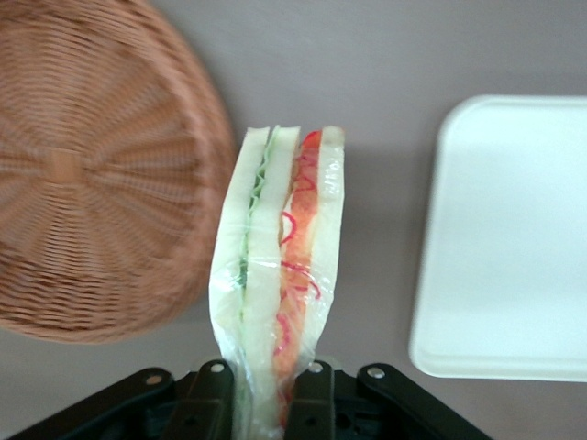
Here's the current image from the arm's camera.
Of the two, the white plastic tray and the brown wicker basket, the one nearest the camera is the brown wicker basket.
